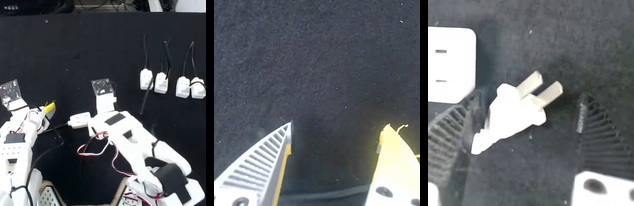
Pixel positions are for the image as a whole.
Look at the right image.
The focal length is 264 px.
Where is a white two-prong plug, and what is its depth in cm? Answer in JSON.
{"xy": [518, 107], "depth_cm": 11.5}
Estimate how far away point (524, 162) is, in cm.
12.5
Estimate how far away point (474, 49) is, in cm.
10.4
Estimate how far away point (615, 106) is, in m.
0.11
